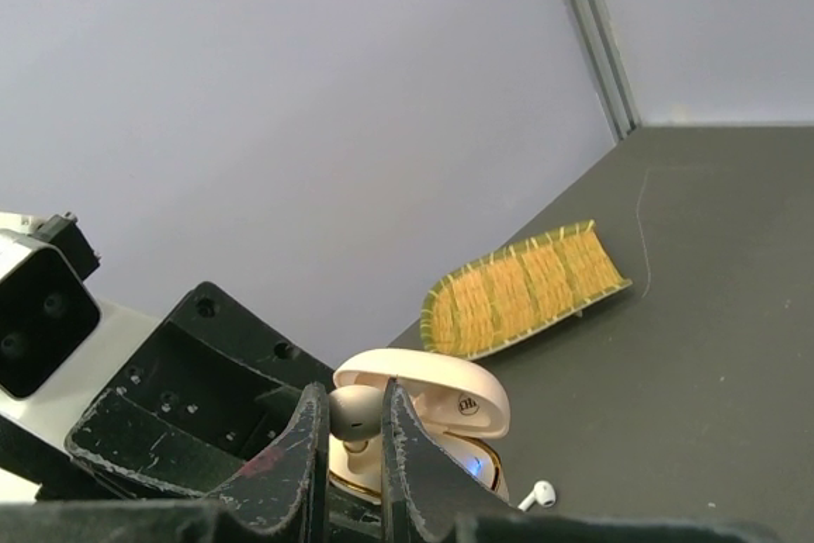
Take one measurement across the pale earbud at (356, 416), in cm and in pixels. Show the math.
Physical size ≈ 1.5 cm
Opposite edges: (356, 384), (356, 442)
Size in the image = 442 − 384 = 58 px
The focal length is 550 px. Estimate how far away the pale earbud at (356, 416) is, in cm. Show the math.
Depth = focal length × physical size ÷ size in the image = 550 × 1.5 ÷ 58 = 14.2 cm
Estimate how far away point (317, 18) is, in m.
0.594
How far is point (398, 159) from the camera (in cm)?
68.0
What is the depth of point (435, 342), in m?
0.596
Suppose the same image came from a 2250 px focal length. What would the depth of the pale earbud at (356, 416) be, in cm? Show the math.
Depth = focal length × physical size ÷ size in the image = 2250 × 1.5 ÷ 58 = 58.2 cm
